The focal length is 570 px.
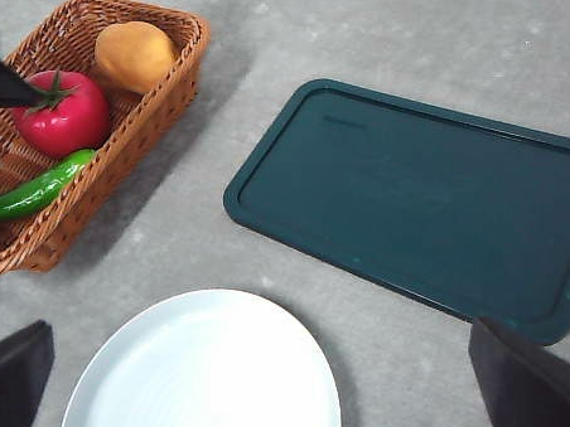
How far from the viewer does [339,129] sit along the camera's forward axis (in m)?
0.486

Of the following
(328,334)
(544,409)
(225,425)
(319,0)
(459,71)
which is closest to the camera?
(544,409)

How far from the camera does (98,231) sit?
48.4 cm

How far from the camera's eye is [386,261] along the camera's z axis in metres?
0.408

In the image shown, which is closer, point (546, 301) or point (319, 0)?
point (546, 301)

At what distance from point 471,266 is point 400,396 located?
0.329ft

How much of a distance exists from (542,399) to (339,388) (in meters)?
0.286

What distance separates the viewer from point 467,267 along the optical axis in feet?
1.292

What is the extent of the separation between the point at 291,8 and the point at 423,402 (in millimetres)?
415

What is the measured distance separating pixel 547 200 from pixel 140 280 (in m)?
0.308

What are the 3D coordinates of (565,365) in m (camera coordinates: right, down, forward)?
(0.048, 0.026, 0.100)

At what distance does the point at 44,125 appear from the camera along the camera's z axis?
471 millimetres

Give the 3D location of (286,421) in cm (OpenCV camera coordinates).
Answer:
(0.1, 13.0, 36.0)

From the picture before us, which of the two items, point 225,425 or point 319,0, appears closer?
point 225,425

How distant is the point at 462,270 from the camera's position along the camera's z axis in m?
0.394

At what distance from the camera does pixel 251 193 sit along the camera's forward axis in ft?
1.534

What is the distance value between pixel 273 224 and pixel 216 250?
1.97 inches

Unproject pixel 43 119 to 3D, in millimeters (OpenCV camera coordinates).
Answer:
(-203, -80, 470)

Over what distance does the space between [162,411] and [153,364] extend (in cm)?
3.3

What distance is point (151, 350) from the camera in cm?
40.6

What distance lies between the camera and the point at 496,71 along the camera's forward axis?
0.488 m

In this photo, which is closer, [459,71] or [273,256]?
[273,256]

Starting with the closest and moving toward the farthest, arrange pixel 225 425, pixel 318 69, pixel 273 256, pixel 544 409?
pixel 544 409 → pixel 225 425 → pixel 273 256 → pixel 318 69
